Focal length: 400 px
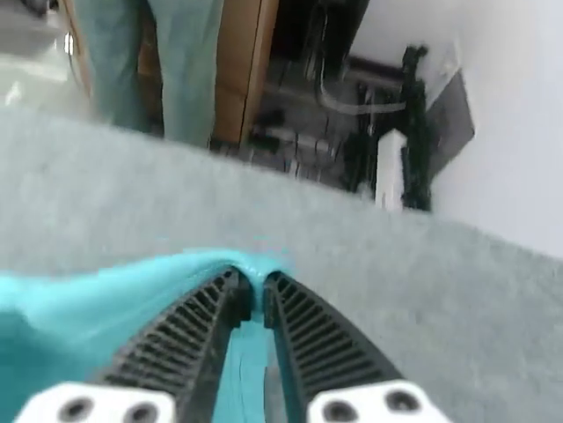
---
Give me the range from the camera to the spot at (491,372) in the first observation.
About 33 cm.

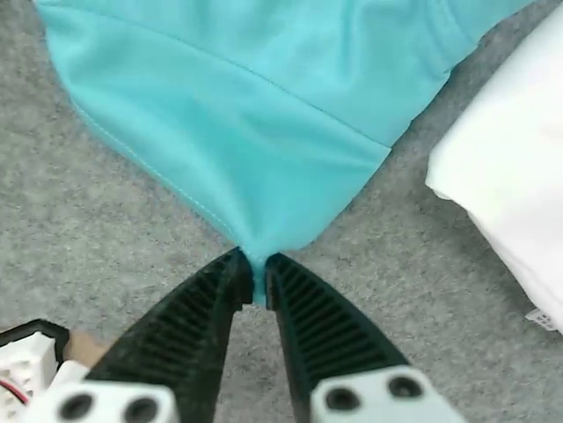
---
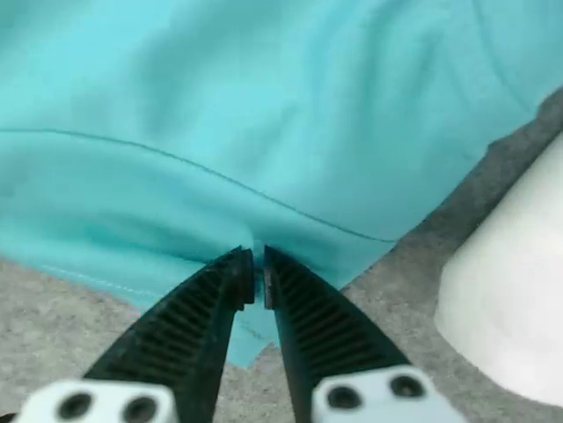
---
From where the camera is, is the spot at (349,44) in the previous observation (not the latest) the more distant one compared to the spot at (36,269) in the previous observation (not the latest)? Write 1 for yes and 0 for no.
0

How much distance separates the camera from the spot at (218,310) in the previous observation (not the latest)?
About 10 cm.

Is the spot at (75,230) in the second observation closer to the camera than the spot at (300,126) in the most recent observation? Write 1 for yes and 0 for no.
0

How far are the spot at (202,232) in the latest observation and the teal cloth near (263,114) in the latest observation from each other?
About 4 cm.

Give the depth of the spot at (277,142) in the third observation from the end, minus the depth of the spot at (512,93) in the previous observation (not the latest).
139 cm.

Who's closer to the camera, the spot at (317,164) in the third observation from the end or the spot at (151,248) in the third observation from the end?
The spot at (151,248) in the third observation from the end.

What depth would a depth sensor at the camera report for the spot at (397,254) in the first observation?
About 37 cm.

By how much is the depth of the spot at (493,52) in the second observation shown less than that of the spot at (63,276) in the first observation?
14 cm.

